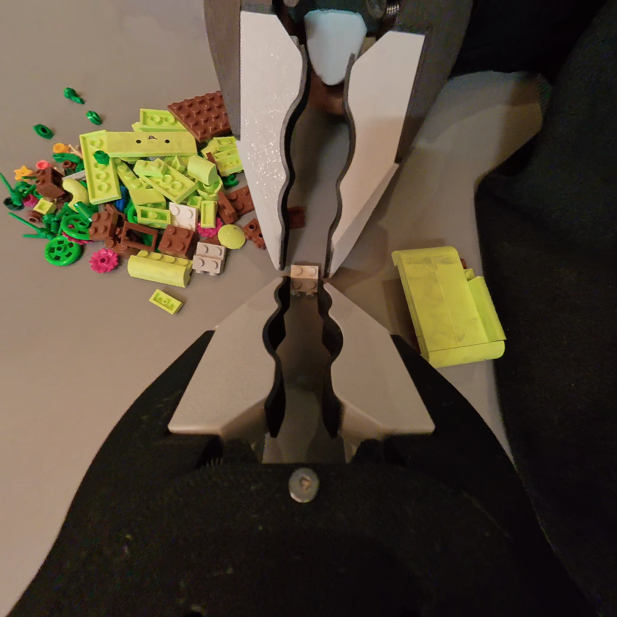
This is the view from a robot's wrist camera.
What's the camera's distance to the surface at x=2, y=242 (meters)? Roughly 0.153 m.
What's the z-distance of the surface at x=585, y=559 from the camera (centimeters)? It's 10.2 cm away.
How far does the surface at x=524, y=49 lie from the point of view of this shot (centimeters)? Roughly 18.3 cm.
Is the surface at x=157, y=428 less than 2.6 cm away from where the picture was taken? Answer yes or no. No.
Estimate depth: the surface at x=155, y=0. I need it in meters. That's 0.202 m.
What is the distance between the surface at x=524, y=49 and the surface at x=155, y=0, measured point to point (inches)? Around 11.0 in.
